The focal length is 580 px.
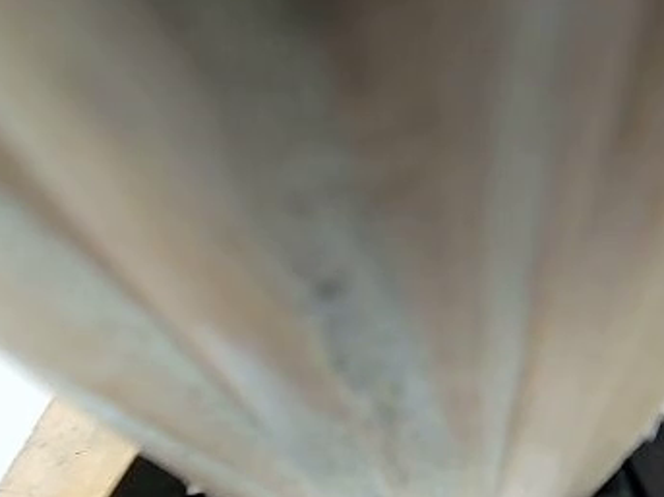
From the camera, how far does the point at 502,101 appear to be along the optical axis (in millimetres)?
40

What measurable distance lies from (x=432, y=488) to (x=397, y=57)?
4.5 centimetres

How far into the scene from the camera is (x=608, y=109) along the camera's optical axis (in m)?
0.04

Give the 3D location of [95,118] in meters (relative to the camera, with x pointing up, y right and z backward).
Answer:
(0.008, -0.015, -0.044)

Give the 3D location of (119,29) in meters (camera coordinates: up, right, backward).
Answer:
(0.013, -0.013, -0.042)

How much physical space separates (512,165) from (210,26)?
0.84 inches

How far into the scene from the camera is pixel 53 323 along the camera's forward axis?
0.06 meters

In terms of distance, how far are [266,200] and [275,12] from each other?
12 millimetres

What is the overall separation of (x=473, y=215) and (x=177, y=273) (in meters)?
0.02

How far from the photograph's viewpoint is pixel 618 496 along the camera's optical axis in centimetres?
5.8

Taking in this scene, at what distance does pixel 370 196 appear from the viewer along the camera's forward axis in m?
0.04

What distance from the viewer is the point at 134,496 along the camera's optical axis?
6.4cm

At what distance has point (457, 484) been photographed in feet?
0.20

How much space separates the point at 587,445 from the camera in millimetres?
58

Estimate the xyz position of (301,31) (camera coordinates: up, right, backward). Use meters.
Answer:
(0.013, -0.002, -0.040)

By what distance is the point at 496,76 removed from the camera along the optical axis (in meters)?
0.04

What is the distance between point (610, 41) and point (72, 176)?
0.04m
